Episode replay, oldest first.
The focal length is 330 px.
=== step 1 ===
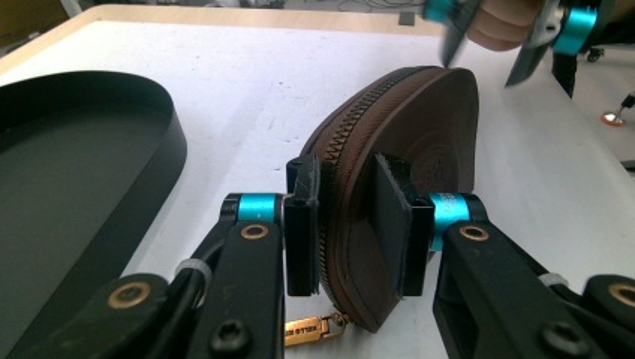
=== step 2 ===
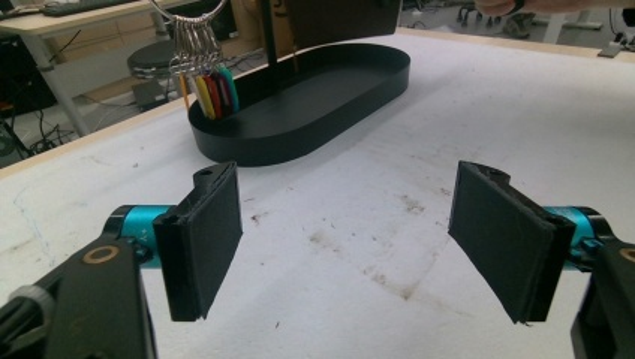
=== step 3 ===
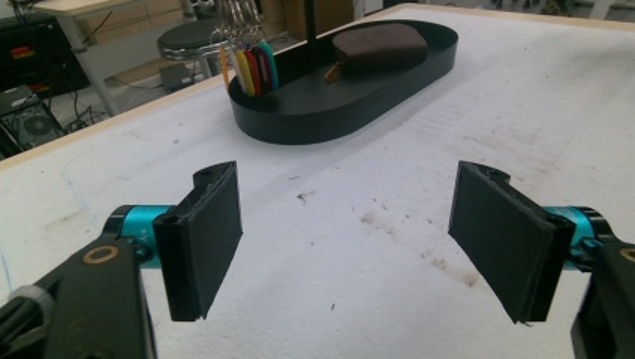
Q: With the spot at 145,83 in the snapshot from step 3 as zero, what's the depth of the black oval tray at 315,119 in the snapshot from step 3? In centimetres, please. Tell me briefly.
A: My estimate is -185.9 cm.
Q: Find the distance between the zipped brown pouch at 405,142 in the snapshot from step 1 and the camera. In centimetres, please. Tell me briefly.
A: Close to 10.4 cm.
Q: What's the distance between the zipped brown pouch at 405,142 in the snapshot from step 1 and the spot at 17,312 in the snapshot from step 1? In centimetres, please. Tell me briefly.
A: About 18.3 cm, straight-line.
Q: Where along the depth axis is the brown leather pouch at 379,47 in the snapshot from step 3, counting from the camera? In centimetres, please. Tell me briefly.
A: 38.3 cm from the camera.
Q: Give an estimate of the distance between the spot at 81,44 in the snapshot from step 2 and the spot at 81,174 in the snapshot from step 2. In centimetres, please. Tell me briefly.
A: Somewhere around 155.6 cm.
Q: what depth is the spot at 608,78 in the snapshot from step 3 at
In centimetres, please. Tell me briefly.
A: Its depth is about 32.8 cm.
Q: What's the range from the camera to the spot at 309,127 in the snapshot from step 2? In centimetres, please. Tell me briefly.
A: Its depth is about 29.2 cm.
